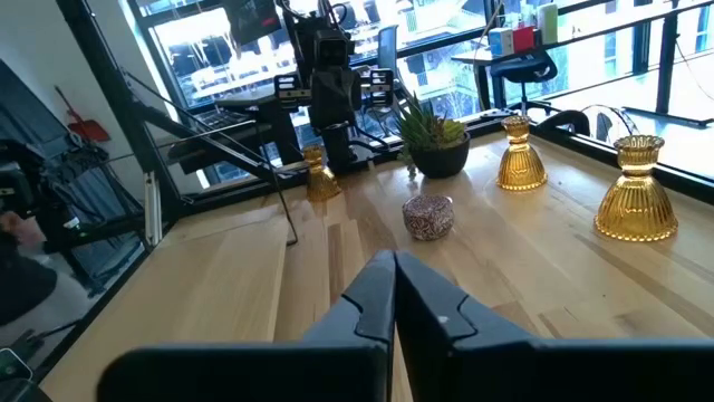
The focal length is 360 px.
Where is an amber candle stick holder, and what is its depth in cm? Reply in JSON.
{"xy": [636, 218], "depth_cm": 34.9}
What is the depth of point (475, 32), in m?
3.448
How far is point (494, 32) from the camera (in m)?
2.298
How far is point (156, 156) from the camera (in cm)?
70.1
